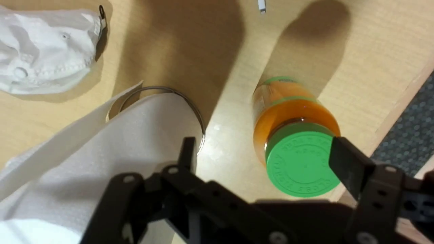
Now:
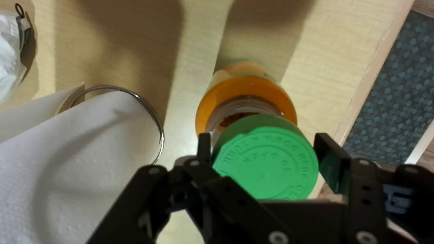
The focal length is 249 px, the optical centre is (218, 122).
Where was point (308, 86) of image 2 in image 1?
[341, 112]
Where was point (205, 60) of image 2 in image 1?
[255, 77]
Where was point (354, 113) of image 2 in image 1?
[377, 141]
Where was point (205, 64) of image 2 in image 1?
[254, 81]
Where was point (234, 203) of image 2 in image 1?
on the gripper
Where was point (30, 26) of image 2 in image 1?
[105, 25]
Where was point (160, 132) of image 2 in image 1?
[203, 133]
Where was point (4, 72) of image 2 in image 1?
[84, 65]
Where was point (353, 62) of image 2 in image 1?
[384, 97]
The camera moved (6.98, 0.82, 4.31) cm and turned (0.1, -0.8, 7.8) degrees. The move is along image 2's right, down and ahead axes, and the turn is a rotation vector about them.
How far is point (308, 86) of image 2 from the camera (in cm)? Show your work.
In image 1: (341, 112)
Lens distortion: small
Without the rotation = (341, 112) rotated by (-0.1, 0.8, -7.8) degrees = (343, 95)
Shift in x = 343 - 308 = 35 px
Pixels from centre = 343 - 218 = 125 px
Depth = (focal length * move right - pixels from centre * move ahead) / shift = (249 * 6.98 - 125 * 4.31) / 35 = (1738.02 - 538.75) / 35 = 1199.27 / 35 = 34.3 cm
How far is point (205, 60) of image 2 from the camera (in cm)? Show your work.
In image 1: (255, 77)
Lens distortion: small
Without the rotation = (255, 77) rotated by (-0.1, 0.8, -7.8) degrees = (252, 73)
Shift in x = 252 - 205 = 47 px
Pixels from centre = 252 - 218 = 34 px
Depth = (focal length * move right - pixels from centre * move ahead) / shift = (249 * 6.98 - 34 * 4.31) / 47 = (1738.02 - 146.54) / 47 = 1591.48 / 47 = 33.9 cm
